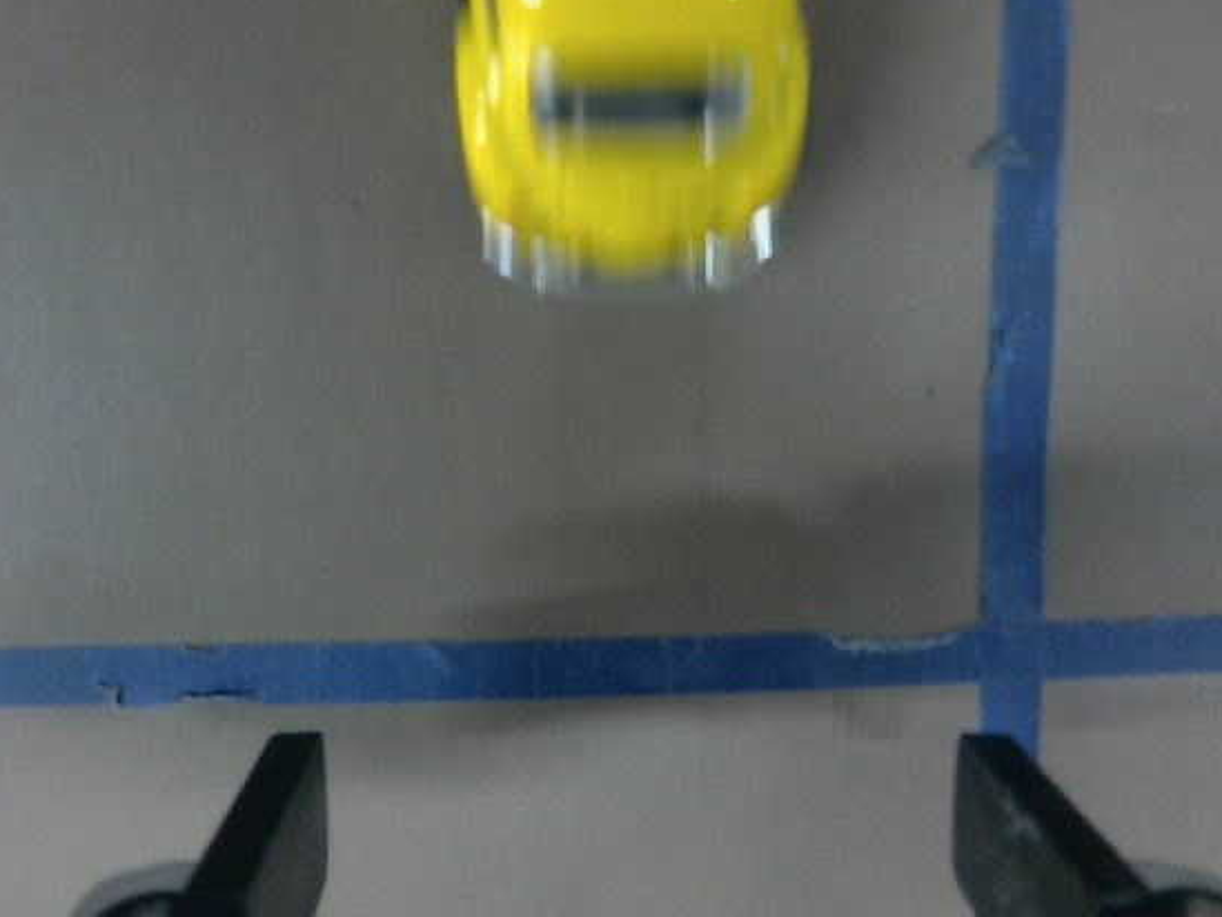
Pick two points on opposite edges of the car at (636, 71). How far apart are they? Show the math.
Physical size ≈ 4.6 cm
Edges: (457, 71), (809, 71)
Size in the image = 809 − 457 = 352 px
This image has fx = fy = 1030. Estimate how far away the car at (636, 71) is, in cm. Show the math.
Distance from the camera = focal length × physical size / size in the image = 1030 × 4.6 / 352 = 13.5 cm
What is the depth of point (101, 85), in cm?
15.6
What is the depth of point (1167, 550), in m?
0.170
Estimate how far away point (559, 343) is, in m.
0.163
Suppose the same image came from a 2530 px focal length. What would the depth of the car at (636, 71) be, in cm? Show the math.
Distance from the camera = focal length × physical size / size in the image = 2530 × 4.6 / 352 = 33.1 cm
